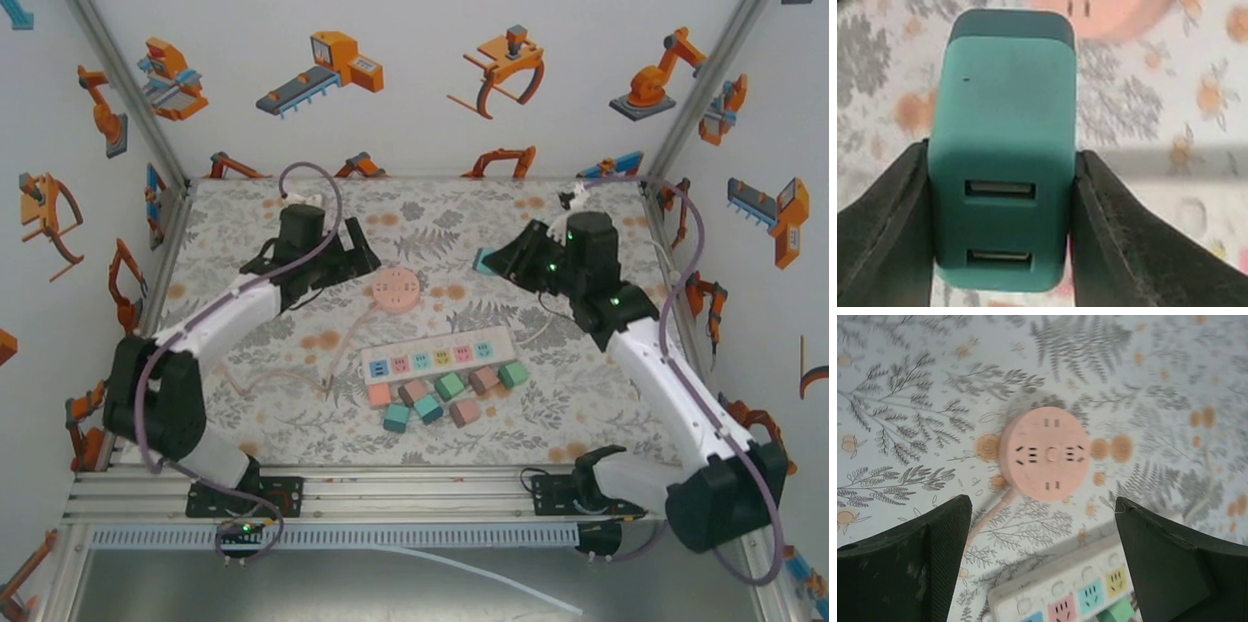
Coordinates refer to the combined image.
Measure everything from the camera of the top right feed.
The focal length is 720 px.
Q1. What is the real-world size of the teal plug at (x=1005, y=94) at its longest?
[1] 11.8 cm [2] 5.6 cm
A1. 2

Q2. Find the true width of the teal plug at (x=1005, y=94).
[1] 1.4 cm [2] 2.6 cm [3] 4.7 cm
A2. 2

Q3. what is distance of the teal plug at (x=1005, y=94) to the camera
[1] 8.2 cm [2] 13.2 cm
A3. 2

